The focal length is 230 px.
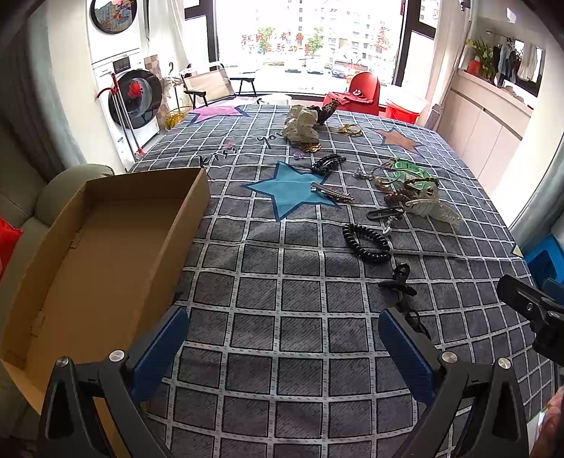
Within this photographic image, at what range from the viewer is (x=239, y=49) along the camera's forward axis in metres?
1.632

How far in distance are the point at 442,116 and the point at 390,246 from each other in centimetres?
224.0

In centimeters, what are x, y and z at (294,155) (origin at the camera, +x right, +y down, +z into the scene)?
(2.2, -12.4, 37.1)

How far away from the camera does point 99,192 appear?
0.291 meters

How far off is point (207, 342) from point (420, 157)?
0.508 metres

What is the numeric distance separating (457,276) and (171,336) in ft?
1.002

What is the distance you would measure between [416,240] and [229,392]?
27.1 centimetres

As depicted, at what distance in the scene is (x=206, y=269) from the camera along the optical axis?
0.225m

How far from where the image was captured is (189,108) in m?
1.808

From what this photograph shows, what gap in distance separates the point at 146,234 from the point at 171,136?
12.40 inches

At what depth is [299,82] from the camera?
6.082ft

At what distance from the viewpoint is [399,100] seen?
1.532 m

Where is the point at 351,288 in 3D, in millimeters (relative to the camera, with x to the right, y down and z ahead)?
(69, 59, 214)

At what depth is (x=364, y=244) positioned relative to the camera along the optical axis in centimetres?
24.9

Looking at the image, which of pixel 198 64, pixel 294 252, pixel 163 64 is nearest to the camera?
pixel 294 252

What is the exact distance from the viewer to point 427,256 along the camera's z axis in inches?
9.51

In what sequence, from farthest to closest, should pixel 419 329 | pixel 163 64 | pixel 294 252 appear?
1. pixel 163 64
2. pixel 294 252
3. pixel 419 329

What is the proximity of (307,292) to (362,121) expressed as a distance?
506 millimetres

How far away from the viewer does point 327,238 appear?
25.6cm

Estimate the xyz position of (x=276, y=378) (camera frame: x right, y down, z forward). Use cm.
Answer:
(-0.5, 12.2, 15.7)

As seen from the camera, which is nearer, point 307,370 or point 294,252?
point 307,370

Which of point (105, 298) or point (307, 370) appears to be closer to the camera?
point (307, 370)

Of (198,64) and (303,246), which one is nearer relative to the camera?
(303,246)
